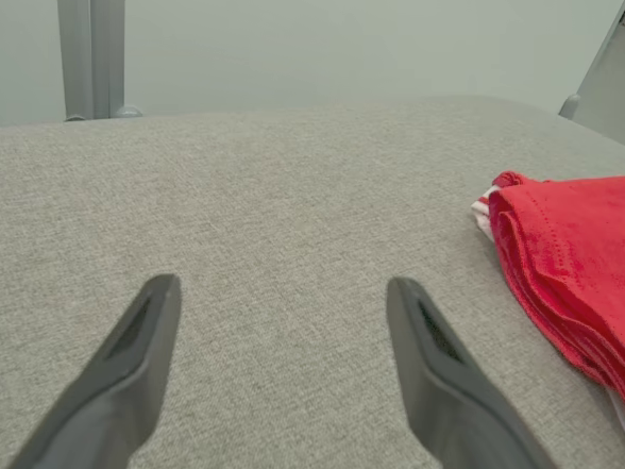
**Question:** For pixel (196, 231) and pixel (0, 103), which is farther from the camera?
**Answer:** Pixel (0, 103), by depth.

**Question:** For pixel (444, 43) and pixel (91, 227), which is farther from the camera?
**Answer:** Pixel (444, 43), by depth.

**Question:** From where this photo was taken, how far away is pixel (325, 279)? In inches, please.
**Answer:** 8.9 inches from the camera.

**Question:** What's the camera depth reading for pixel (483, 315)? In inches, please.
**Answer:** It's 9.1 inches away.

**Question:** What's the spatial distance between pixel (91, 227) and pixel (196, 231)? In inches, please.
**Answer:** 1.8 inches

**Question:** Depth estimate for pixel (511, 319), please. In inches, please.
**Answer:** Maybe 9.3 inches.

**Question:** What distance separates pixel (511, 319) from pixel (325, 279)? In inches, please.
**Answer:** Just about 3.3 inches.

